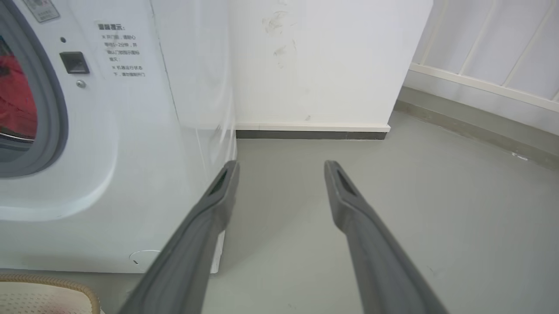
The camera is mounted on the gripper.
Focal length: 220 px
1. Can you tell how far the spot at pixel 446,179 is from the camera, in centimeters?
approximately 80.9 centimeters
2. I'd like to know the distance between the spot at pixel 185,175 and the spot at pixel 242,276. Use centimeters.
approximately 33.7 centimeters
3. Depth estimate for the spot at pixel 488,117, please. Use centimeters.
approximately 116.8 centimeters
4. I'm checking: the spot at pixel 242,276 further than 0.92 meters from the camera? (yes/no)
no
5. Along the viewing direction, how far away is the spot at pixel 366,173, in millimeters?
approximately 821 millimeters
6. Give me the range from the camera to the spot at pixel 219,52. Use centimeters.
approximately 50.5 centimeters
